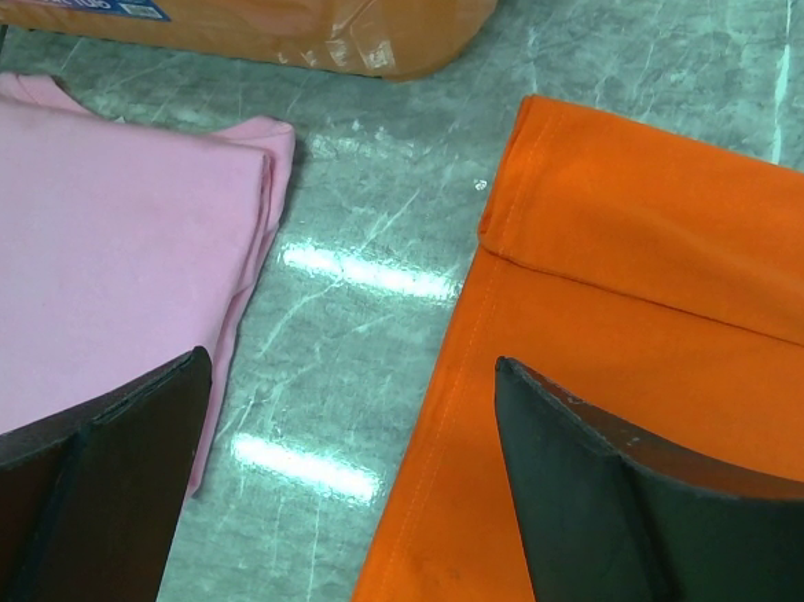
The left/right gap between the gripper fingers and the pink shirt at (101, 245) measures 6 inches to the left.
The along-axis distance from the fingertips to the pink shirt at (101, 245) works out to 5 inches.
